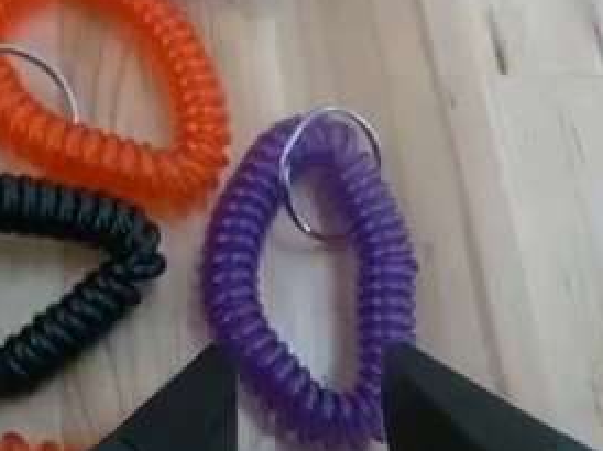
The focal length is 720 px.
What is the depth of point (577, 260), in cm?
13.9
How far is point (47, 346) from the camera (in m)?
0.11
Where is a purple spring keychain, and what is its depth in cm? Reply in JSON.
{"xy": [324, 416], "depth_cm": 11.5}
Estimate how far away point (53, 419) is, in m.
0.11
